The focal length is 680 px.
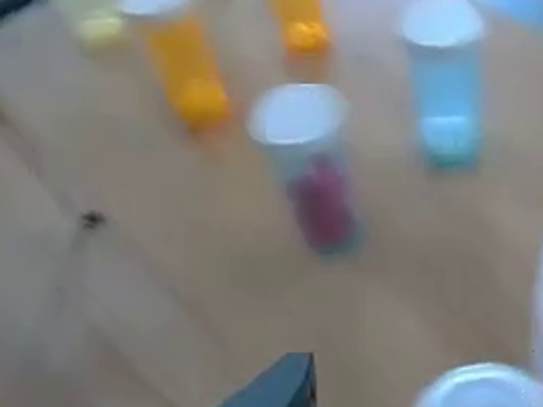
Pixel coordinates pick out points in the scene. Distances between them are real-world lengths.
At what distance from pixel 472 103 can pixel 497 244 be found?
51 millimetres

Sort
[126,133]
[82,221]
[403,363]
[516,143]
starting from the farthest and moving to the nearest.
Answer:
[82,221], [126,133], [516,143], [403,363]

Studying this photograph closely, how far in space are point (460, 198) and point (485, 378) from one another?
11.0 centimetres

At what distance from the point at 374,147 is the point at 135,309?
0.738 feet

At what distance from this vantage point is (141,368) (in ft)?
1.351

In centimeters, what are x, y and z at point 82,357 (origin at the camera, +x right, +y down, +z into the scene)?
(-11.2, 9.4, 42.7)

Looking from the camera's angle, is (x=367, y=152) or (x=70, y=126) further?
(x=70, y=126)

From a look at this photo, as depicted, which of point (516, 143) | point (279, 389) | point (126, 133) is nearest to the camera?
point (279, 389)

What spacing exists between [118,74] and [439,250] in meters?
0.189

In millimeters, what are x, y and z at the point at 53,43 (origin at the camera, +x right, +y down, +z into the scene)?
(-110, -81, 378)

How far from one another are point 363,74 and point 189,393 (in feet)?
0.678

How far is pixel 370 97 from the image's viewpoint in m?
0.297

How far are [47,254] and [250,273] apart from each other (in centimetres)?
27.5

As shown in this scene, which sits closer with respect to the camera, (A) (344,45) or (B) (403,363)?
(B) (403,363)

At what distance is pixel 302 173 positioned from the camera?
0.698 ft

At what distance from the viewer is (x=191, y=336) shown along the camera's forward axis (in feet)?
1.369

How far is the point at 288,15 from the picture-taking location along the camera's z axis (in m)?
0.312

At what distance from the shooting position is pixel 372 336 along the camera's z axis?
0.224 m

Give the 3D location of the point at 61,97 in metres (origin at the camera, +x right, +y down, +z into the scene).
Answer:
(-0.097, -0.049, 0.347)

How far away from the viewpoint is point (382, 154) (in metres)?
0.274

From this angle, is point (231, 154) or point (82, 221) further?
point (82, 221)

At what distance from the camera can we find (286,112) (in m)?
0.212

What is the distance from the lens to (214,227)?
27.2 cm
